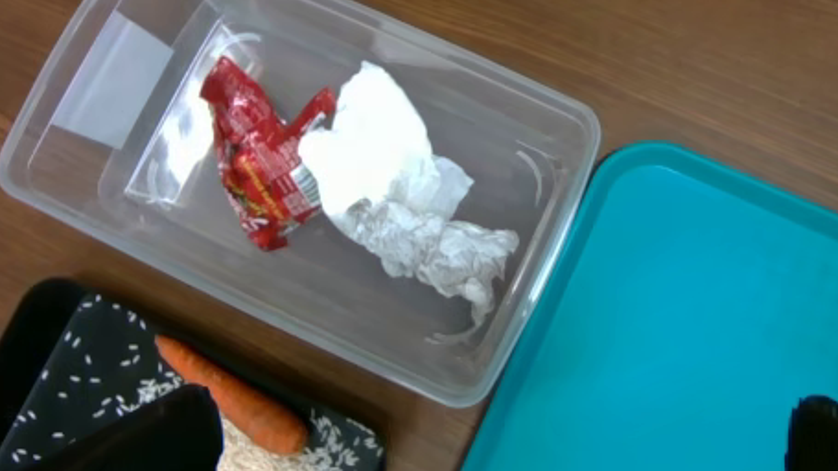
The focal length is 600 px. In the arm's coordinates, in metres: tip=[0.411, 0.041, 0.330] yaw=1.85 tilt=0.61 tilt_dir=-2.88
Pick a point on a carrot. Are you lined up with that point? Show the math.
Carrot: pixel (266, 420)
Where the gripper would land if lowered vertically: (499, 331)
Offset right in the image ~ -0.156 m
Offset up in the image ~ -0.060 m
Image right, in the arm's axes = (cos(yaw), sin(yaw)) = (cos(1.85), sin(1.85)) = (-0.276, 0.961)
Image up, in the arm's axes = (-sin(yaw), cos(yaw)) = (-0.961, -0.276)
Move = offset right * image right + offset up * image up = -0.156 * (-0.276, 0.961) + (-0.060) * (-0.961, -0.276) = (0.101, -0.133) m
Target = tip + move = (0.411, 0.041) + (0.101, -0.133) = (0.512, -0.092) m
Length of the move = sqrt(0.101**2 + (-0.133)**2) = 0.167 m
Lined up (within 0.02 m)? 0.167 >= 0.02, so no
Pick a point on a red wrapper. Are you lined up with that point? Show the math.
Red wrapper: pixel (269, 181)
Where the gripper would land if lowered vertically: (499, 331)
Offset right in the image ~ -0.159 m
Offset up in the image ~ 0.099 m
Image right, in the arm's axes = (cos(yaw), sin(yaw)) = (cos(1.85), sin(1.85)) = (-0.276, 0.961)
Image up, in the arm's axes = (-sin(yaw), cos(yaw)) = (-0.961, -0.276)
Move = offset right * image right + offset up * image up = -0.159 * (-0.276, 0.961) + 0.099 * (-0.961, -0.276) = (-0.051, -0.180) m
Target = tip + move = (0.411, 0.041) + (-0.051, -0.180) = (0.360, -0.139) m
Length of the move = sqrt((-0.051)**2 + (-0.180)**2) = 0.187 m
Lined up (within 0.02 m)? 0.187 >= 0.02, so no
